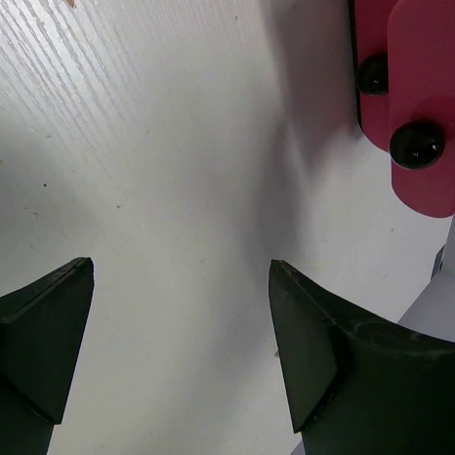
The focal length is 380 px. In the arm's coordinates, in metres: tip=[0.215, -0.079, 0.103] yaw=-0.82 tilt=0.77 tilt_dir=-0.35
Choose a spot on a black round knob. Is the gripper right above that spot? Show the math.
Black round knob: at (418, 143)
Going straight down, the gripper lands at: (73, 186)
Error right in the image ≈ 0.172 m
Error up in the image ≈ 0.013 m
Image right, in the arm's axes = (cos(yaw), sin(yaw)) = (cos(-0.82), sin(-0.82)) = (0.682, -0.731)
Image up, in the arm's axes = (-sin(yaw), cos(yaw)) = (0.731, 0.682)
Move = error right × image right + error up × image up = 0.172 × (0.682, -0.731) + 0.013 × (0.731, 0.682) = (0.127, -0.117) m
New position = tip + move = (0.215, -0.079) + (0.127, -0.117) = (0.342, -0.196) m
Distance to move = √(0.127² + (-0.117)²) = 0.173 m
Lined up (within 0.02 m)? 0.173 ≥ 0.02, so no
